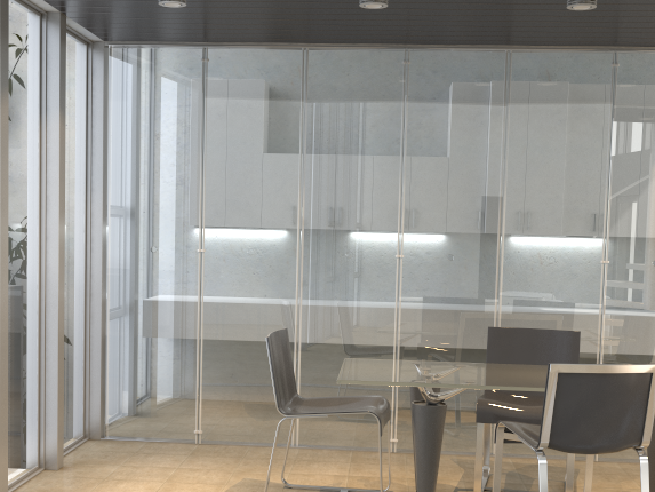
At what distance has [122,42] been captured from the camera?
6.85 meters

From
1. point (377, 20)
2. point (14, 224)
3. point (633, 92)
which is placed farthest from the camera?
point (633, 92)

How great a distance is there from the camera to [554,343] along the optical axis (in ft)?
20.1

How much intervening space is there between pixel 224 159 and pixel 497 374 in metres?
2.49

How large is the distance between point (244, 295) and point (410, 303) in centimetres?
112

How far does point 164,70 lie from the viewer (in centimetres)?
685

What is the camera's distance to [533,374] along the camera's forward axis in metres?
5.42

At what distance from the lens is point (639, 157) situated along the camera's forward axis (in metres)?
6.66

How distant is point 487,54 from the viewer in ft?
22.1

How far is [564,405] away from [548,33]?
2.64 m

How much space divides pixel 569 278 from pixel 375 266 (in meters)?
1.27

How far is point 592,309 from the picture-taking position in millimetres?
6679

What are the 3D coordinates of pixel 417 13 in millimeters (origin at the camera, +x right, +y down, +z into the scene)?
(499, -1287, 5751)

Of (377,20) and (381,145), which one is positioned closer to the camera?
(377,20)

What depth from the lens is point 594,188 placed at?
6670 millimetres

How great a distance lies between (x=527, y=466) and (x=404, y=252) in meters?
1.60

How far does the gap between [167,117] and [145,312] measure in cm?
133

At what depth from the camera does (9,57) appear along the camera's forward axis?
5.47m

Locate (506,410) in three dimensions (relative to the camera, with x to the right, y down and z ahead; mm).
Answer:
(997, 912, 5610)

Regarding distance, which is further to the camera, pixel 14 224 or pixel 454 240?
pixel 454 240

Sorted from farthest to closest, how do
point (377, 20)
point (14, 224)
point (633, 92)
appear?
1. point (633, 92)
2. point (377, 20)
3. point (14, 224)

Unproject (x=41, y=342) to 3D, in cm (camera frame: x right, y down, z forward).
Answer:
(-170, 57, 597)

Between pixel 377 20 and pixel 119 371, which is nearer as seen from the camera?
pixel 377 20
